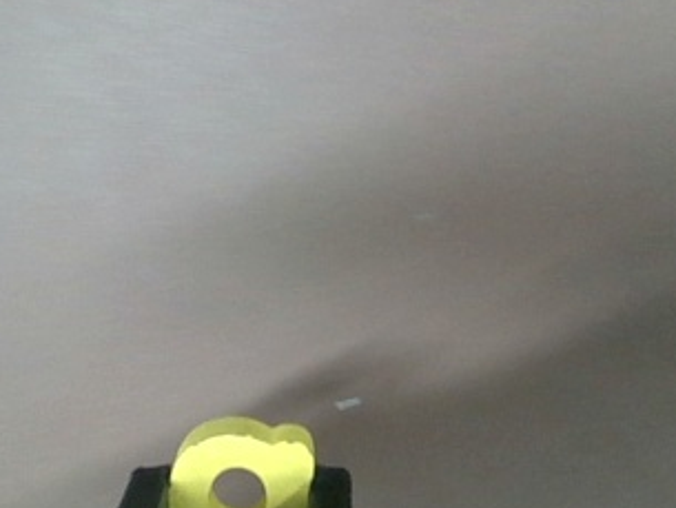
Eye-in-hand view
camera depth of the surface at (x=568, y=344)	22 centimeters
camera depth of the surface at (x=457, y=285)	22 centimeters
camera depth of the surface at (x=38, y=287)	22 centimeters
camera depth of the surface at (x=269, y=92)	21 centimeters
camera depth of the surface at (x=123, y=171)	21 centimeters
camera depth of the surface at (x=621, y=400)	22 centimeters
